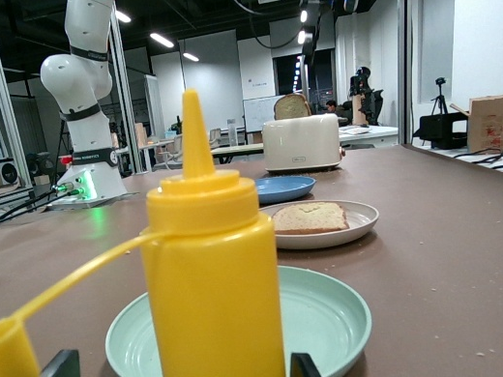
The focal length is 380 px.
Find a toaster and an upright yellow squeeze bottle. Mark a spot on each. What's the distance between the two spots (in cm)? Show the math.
Toaster: at (301, 140), depth ≈ 111.6 cm
Upright yellow squeeze bottle: at (212, 309), depth ≈ 11.3 cm
Difference across the image ≈ 38.2 cm
Depth difference = 111.6 - 11.3 = 100.3 cm
Distance = √(difference across the image² + depth difference²) = √(38.2² + 100.3²) = 107.3 cm
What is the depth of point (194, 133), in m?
0.121
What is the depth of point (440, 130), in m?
1.321
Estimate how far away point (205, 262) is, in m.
0.109
